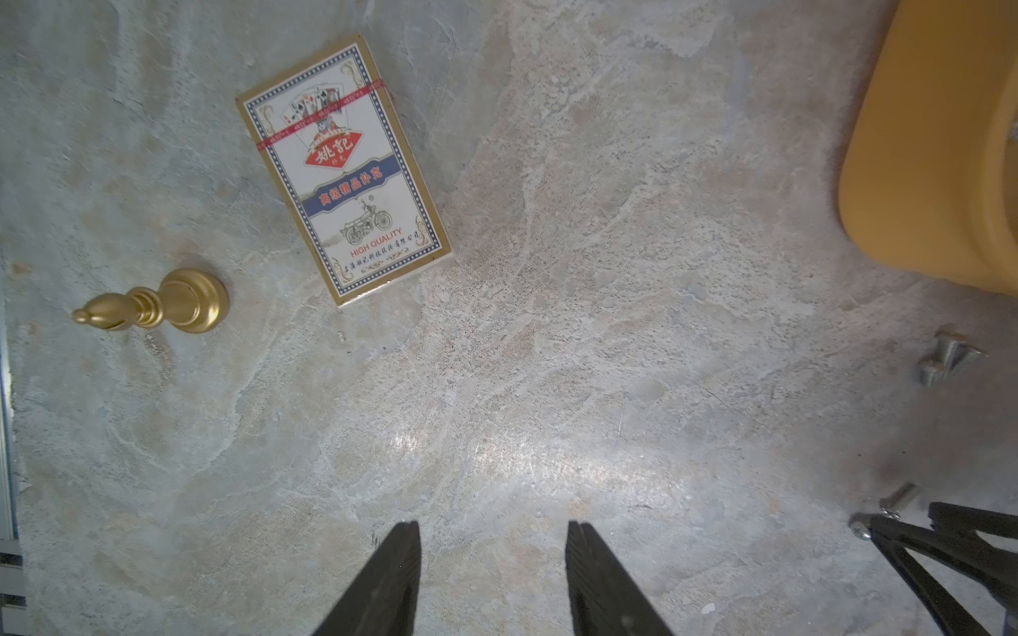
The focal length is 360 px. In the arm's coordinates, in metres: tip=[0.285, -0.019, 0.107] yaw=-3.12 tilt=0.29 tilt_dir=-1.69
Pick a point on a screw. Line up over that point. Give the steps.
Screw: pixel (899, 500)
Spot straight below the gripper: (492, 396)
Offset right in the picture ≈ 0.234 m
Offset up in the picture ≈ -0.063 m
Picture right, in the arm's axes = (cos(yaw), sin(yaw)) = (cos(-3.12), sin(-3.12)) = (-1.000, -0.022)
Picture up, in the arm's axes = (-sin(yaw), cos(yaw)) = (0.022, -1.000)
Move = offset right * picture right + offset up * picture up = 0.234 * (-1.000, -0.022) + (-0.063) * (0.022, -1.000) = (-0.235, 0.058) m
Goal = tip + move = (0.285, -0.019) + (-0.235, 0.058) = (0.050, 0.039) m
Distance to move = sqrt((-0.235)^2 + 0.058^2) = 0.242 m
Lined up already (within 0.02 m)? 0.242 >= 0.02, so no
